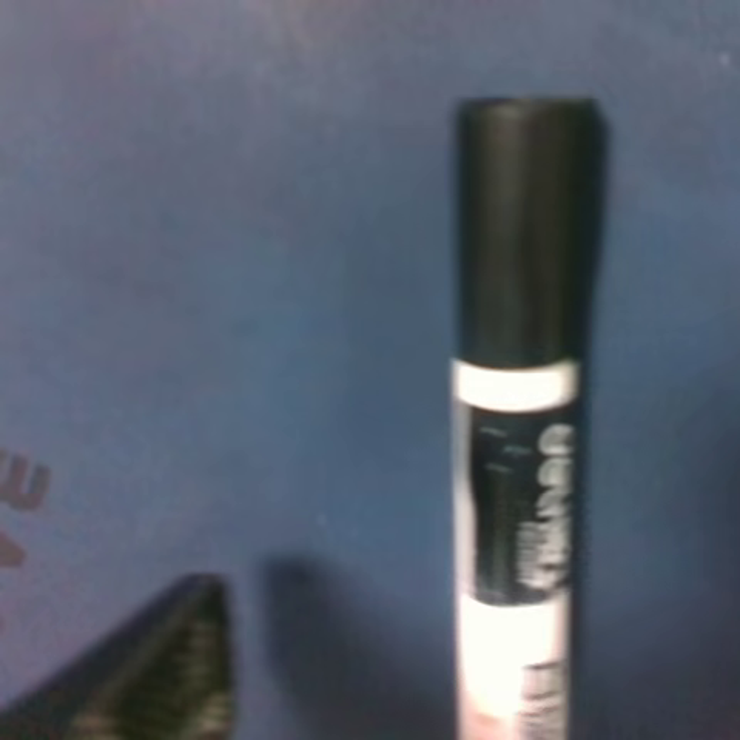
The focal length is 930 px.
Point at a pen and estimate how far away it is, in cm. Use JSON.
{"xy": [529, 150], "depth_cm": 10.5}
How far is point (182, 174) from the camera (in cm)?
12.3
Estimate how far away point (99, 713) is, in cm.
8.5
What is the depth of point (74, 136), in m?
0.122
